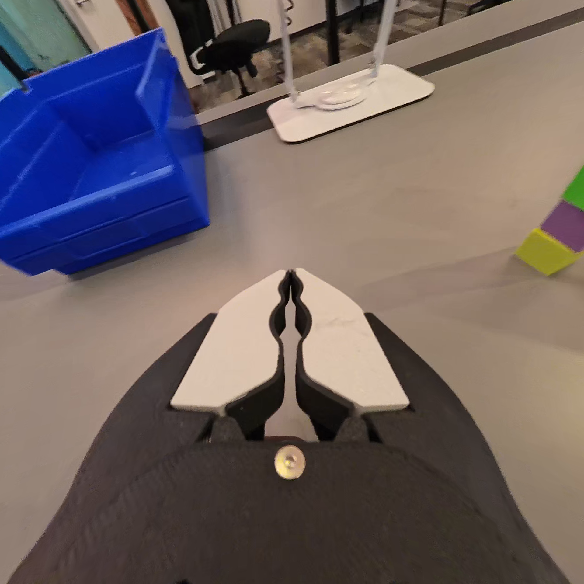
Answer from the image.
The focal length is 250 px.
What's the range from the camera to the spot at pixel (x=503, y=446) in inches? Approximately 5.0 inches.
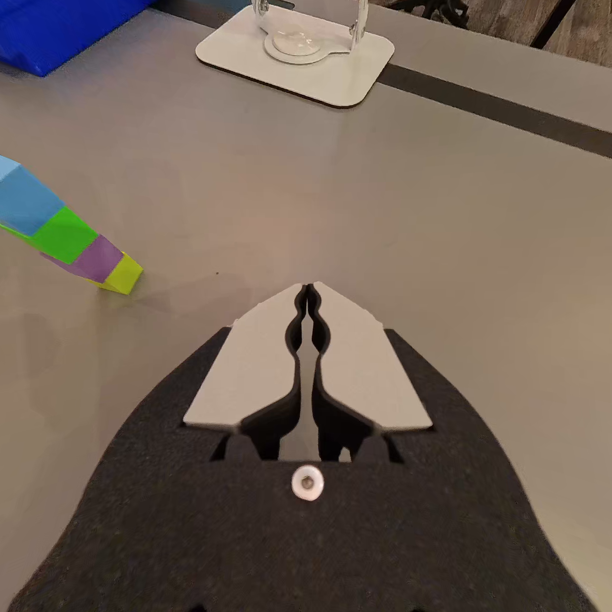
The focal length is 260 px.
What's the range from the camera to the spot at pixel (x=258, y=212) in inches? Approximately 9.4 inches.
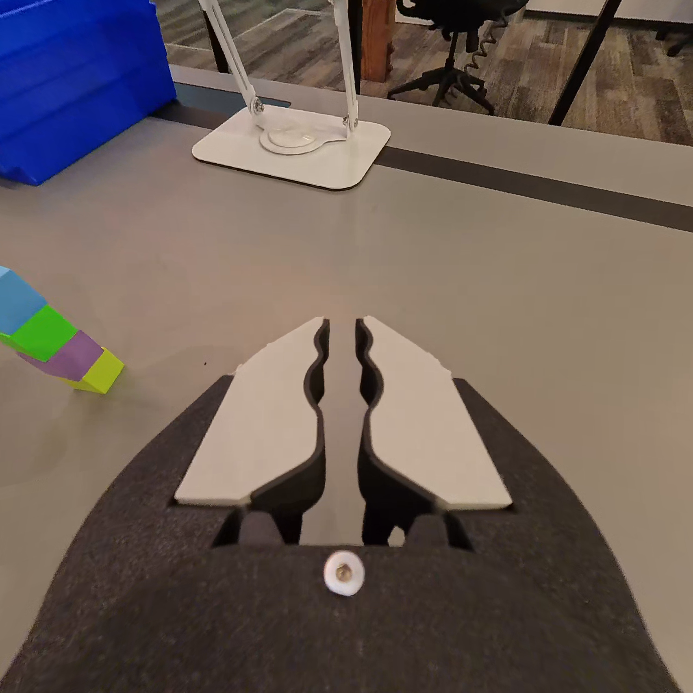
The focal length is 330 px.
What's the range from the camera to the spot at pixel (x=414, y=97) in inches? Approximately 86.7 inches.
